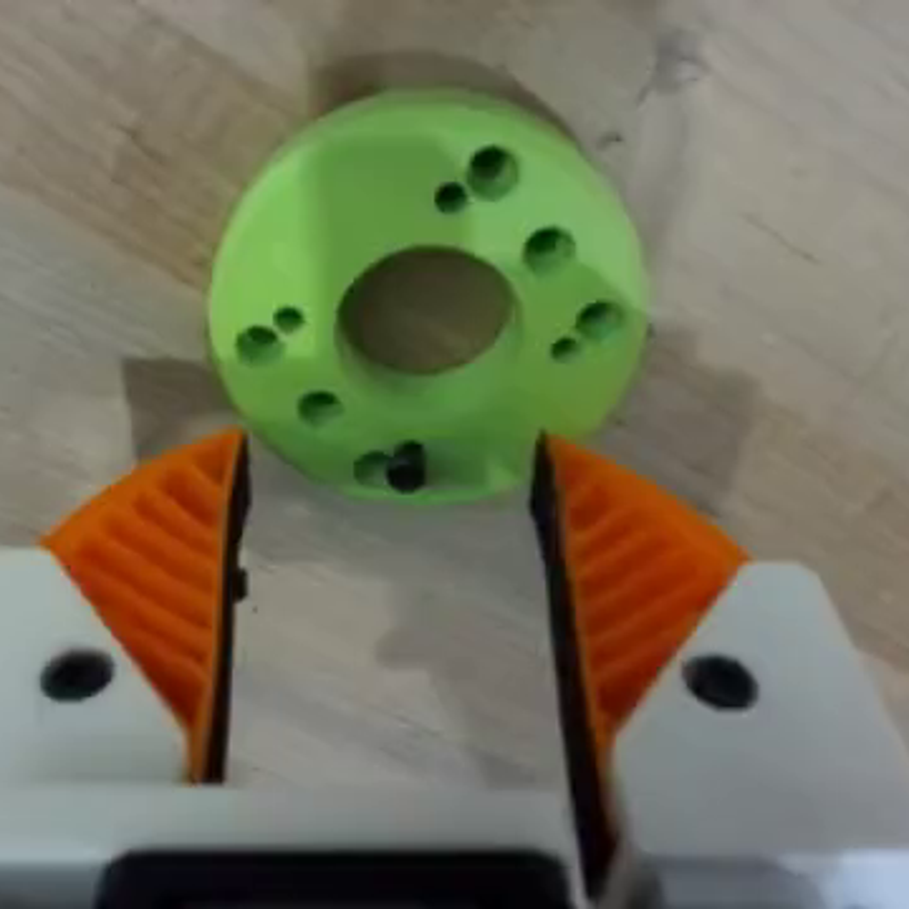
How far from the camera would you say the green disc is? Measure in inches. Write numbers in words.

seven inches

Jaw opening for the green disc? Measure in inches. Write numbers in words.

three inches

